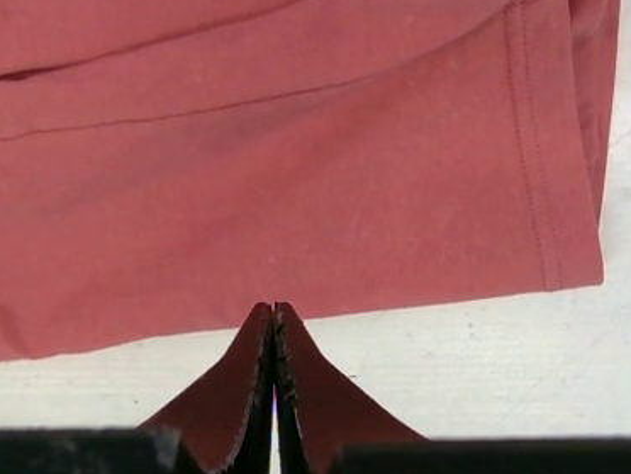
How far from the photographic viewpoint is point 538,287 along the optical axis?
0.260m

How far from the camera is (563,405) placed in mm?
296

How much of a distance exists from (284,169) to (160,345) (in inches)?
3.95

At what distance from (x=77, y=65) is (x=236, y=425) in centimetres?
19.5

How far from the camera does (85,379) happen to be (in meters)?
0.303

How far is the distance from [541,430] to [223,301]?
15.3cm

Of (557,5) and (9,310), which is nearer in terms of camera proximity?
(557,5)

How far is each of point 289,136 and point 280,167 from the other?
0.041ft

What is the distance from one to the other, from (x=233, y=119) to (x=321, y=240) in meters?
0.059

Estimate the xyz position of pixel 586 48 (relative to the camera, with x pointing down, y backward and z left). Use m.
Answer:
(-0.065, -0.231, -0.093)

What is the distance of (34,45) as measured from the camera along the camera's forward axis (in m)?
0.237

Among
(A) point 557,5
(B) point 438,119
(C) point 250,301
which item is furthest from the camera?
(C) point 250,301

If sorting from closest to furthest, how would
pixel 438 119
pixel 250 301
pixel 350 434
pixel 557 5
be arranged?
pixel 350 434
pixel 557 5
pixel 438 119
pixel 250 301

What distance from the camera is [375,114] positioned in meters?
0.248

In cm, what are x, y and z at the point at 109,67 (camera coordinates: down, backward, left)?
(-6.1, -23.6, 7.5)

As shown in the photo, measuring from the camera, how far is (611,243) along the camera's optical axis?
26.7 centimetres

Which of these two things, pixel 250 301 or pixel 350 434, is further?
pixel 250 301

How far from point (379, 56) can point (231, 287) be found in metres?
0.115

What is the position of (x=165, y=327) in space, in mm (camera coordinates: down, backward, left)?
(39, -287, 65)

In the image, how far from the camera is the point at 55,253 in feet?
0.901

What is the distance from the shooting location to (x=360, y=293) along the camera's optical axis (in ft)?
0.899

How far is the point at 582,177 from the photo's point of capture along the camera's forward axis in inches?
9.52

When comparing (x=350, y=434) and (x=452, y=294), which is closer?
(x=350, y=434)
